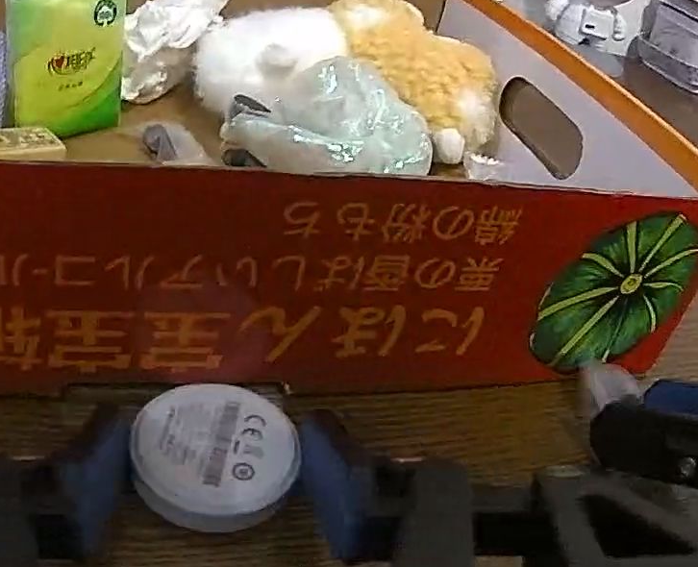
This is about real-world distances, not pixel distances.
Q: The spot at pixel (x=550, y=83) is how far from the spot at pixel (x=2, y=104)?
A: roughly 22.4 cm
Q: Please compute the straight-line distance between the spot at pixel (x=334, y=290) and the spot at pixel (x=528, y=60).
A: roughly 18.9 cm
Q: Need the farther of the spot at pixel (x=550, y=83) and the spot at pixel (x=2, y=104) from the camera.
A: the spot at pixel (x=550, y=83)
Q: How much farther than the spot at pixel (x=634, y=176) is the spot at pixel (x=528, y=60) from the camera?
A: roughly 6.3 cm
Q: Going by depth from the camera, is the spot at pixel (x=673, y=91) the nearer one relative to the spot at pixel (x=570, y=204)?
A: no
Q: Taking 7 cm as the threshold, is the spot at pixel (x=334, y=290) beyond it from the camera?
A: yes
